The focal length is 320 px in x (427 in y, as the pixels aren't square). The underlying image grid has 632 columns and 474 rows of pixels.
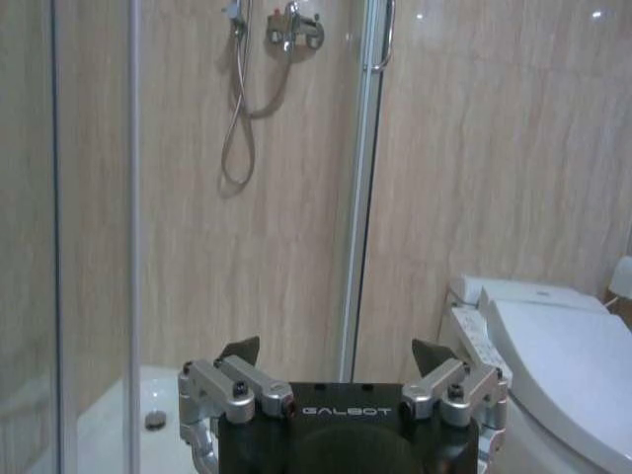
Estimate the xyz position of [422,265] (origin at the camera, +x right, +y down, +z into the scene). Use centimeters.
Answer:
(39.8, 8.3, 127.4)

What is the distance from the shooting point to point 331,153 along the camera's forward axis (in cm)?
123.0

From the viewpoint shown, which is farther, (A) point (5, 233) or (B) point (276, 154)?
(B) point (276, 154)

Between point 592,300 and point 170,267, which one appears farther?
point 170,267

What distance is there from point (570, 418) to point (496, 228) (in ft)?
2.189

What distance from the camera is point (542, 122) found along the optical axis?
1238mm

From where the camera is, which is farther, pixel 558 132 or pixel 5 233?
pixel 558 132

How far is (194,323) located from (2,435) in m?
0.618

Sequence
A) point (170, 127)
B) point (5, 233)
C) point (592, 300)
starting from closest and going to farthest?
point (5, 233) < point (592, 300) < point (170, 127)

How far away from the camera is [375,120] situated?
840 mm

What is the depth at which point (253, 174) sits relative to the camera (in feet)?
4.036

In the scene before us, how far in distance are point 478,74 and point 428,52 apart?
20.3cm

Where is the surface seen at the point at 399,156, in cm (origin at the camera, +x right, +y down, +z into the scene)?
(29.9, -23.3, 124.0)

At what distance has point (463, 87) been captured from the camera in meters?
1.222

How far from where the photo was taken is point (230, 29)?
1.187m

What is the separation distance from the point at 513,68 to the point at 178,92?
4.163 ft

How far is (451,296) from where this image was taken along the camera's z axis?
121.2 cm

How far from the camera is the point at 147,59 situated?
1.186 metres

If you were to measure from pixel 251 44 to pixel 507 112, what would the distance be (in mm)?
989

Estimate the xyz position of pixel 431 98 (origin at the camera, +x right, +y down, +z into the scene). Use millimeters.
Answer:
(416, -396, 1224)

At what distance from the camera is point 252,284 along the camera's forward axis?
1.263m

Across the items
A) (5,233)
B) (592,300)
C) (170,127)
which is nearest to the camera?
(5,233)

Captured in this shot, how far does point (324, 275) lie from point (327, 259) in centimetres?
4.9
